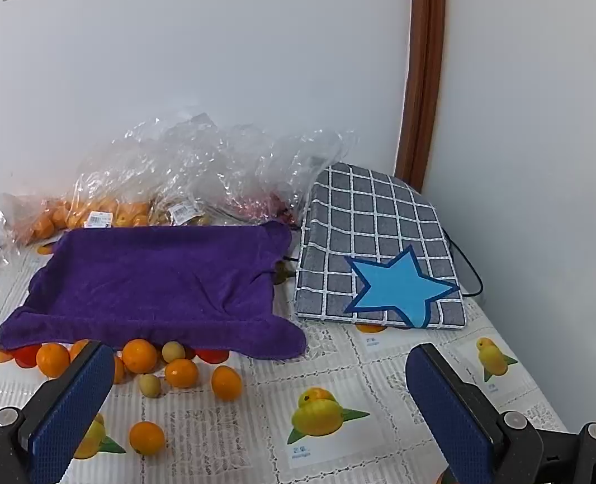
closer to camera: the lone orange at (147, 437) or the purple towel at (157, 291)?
the lone orange
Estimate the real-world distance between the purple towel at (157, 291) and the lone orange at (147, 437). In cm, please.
approximately 22.8 cm
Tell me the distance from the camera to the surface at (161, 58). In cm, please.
approximately 53.3 cm
